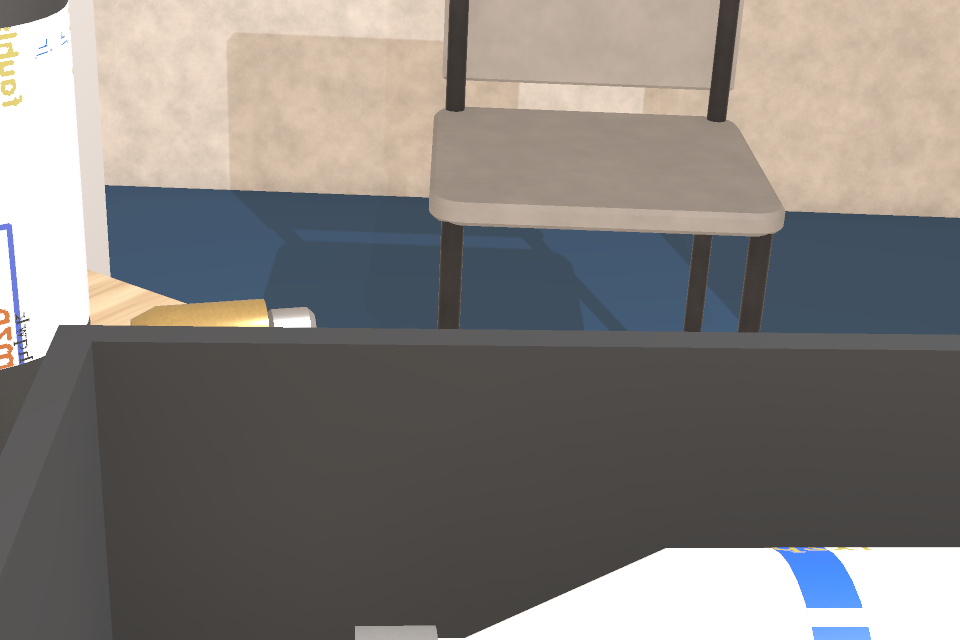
How far off is the surface at (707, 320) from whoever took this picture, in m? Answer in JSON.
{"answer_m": 2.64}
How far off is the surface at (6, 237) from whoever took this picture, in m? Answer in JSON.
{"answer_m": 0.32}
Could you estimate how far the surface at (409, 274) is from the camera, in m? Answer in JSON.
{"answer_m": 2.77}
Estimate the distance from the camera to the surface at (421, 315). Use m. Answer in JSON.
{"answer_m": 2.61}
From the camera's point of view, is the surface at (885, 406) or the surface at (648, 41) farther away? Answer in JSON.
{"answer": "surface at (648, 41)"}
Need depth of the surface at (129, 532) from the camera. Use m. Answer in JSON.
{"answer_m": 0.27}
The surface at (421, 315) to the surface at (129, 532), how far, in m? Answer in JSON.
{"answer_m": 2.33}
